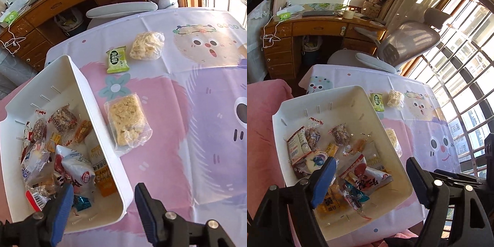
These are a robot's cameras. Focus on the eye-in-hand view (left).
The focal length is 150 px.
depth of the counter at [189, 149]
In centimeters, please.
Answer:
around 23.9 centimeters
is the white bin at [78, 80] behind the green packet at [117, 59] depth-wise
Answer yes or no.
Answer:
no
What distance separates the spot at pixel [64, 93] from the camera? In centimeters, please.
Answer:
around 35.8 centimeters
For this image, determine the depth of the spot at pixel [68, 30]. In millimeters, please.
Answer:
around 1232 millimeters
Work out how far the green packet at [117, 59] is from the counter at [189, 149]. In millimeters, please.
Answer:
around 240 millimeters
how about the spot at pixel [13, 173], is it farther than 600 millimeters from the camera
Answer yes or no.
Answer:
no
